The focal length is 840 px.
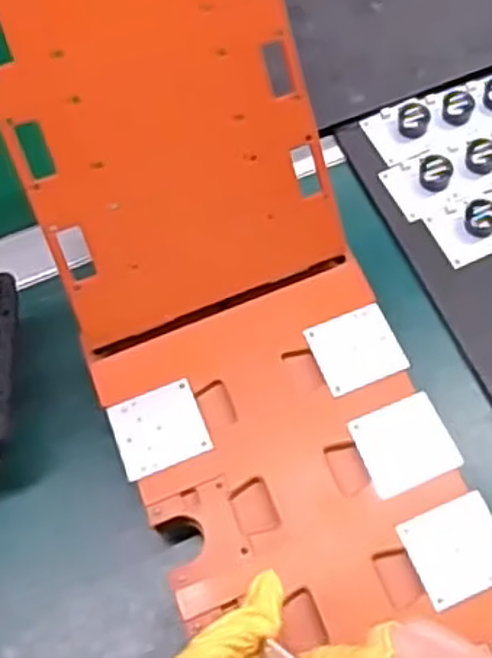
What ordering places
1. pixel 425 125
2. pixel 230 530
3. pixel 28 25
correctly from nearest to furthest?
pixel 28 25 → pixel 230 530 → pixel 425 125

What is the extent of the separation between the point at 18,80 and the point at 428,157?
0.902ft

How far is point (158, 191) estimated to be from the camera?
45.5 centimetres

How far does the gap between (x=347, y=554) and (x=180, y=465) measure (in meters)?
0.099

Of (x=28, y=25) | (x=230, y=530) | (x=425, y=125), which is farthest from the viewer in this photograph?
(x=425, y=125)

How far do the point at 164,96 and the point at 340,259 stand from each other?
0.146m

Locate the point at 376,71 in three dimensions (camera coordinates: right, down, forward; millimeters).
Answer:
(94, -186, 588)

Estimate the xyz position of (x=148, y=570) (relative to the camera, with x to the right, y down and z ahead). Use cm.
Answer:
(-5.3, 13.1, 48.0)

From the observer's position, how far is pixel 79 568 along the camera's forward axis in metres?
0.478

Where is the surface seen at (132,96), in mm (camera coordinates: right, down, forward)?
(-60, -122, 433)

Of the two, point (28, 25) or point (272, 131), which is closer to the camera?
point (28, 25)

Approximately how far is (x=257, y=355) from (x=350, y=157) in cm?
17.6

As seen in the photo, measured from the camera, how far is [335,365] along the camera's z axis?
1.569 ft

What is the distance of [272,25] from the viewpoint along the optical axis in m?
0.434

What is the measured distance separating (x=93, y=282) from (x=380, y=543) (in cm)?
20.5

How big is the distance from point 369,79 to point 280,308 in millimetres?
202

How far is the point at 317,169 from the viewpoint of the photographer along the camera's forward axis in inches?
18.70

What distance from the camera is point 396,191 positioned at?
0.561m

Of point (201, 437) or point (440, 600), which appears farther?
point (201, 437)

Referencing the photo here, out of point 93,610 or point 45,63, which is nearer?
point 45,63

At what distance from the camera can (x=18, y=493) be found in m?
0.497

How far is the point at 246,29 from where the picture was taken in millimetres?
432

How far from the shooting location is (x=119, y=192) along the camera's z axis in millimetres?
449
